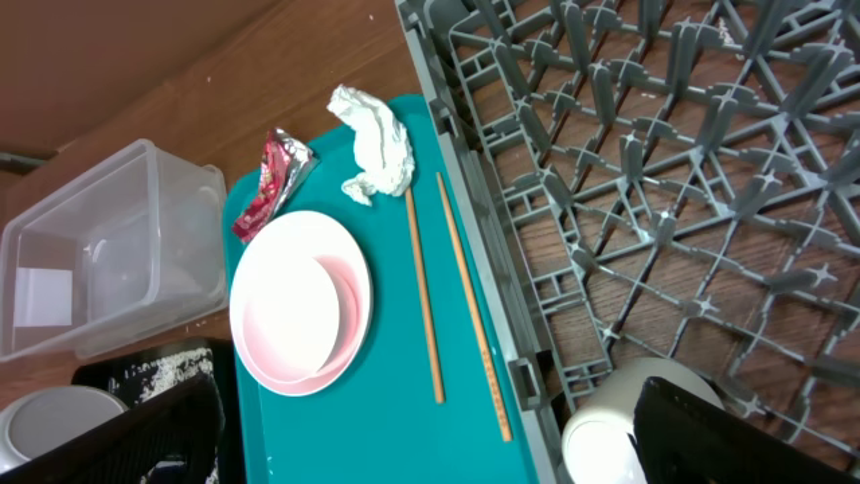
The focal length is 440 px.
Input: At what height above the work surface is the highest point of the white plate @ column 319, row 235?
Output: 2.8 centimeters.
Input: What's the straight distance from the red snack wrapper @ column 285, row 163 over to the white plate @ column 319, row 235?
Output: 9.3 centimeters.
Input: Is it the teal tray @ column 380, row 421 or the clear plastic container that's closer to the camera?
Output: The teal tray.
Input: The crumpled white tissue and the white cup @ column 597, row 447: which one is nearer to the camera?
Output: The white cup.
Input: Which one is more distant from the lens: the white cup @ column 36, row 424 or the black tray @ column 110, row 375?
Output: The black tray.
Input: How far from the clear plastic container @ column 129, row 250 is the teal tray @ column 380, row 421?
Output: 46.4 centimeters.
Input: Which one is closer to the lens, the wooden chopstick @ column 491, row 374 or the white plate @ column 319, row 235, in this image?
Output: The wooden chopstick.
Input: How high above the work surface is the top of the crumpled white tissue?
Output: 6.0 centimeters.
